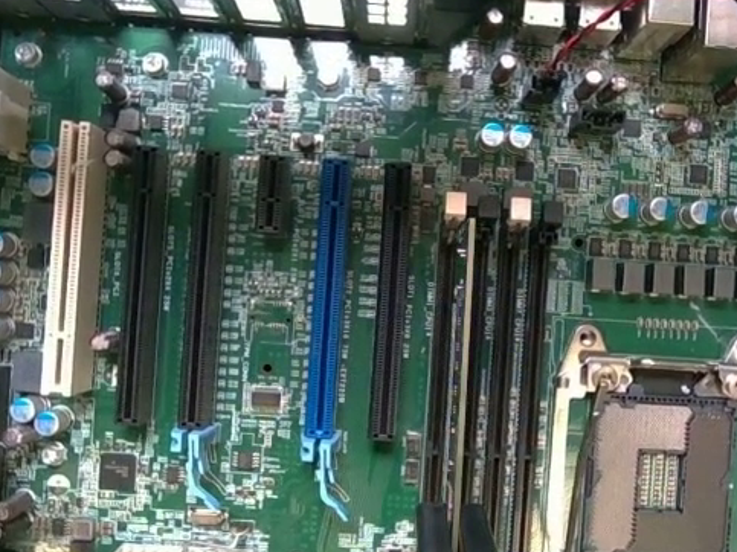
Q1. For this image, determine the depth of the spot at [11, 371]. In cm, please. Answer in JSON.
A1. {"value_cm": 20.3}

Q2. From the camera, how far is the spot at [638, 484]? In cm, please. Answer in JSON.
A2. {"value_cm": 19.7}

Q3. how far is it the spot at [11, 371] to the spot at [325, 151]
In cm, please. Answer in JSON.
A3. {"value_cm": 12.7}

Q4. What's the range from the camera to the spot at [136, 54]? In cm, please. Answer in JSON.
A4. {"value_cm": 20.9}

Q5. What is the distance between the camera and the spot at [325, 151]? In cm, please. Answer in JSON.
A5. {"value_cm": 20.7}

